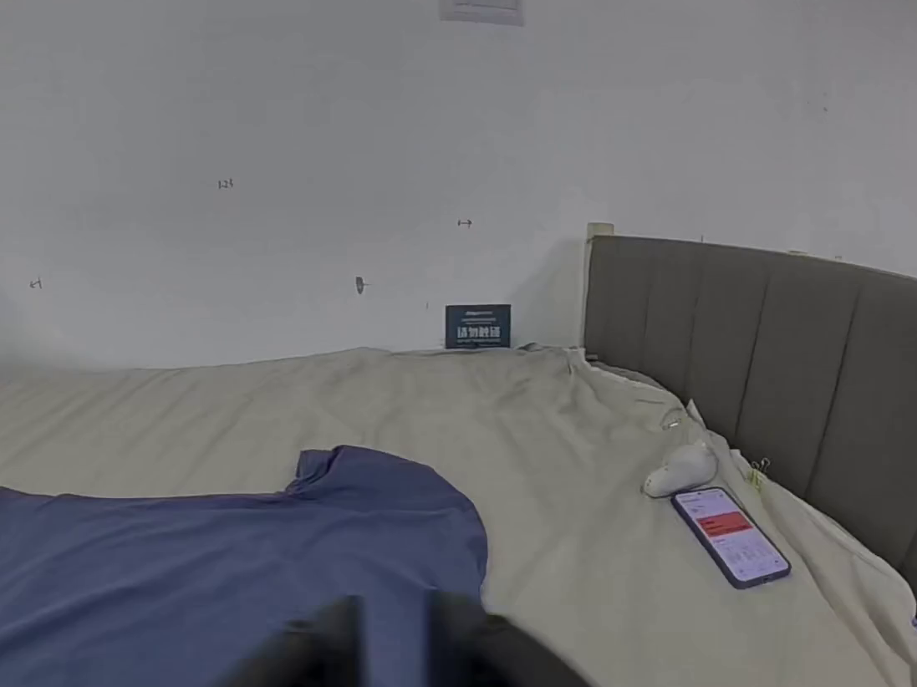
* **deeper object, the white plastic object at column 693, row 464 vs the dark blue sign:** the dark blue sign
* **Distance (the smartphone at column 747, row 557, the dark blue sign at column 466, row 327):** 36.9 inches
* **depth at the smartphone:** 15.1 inches
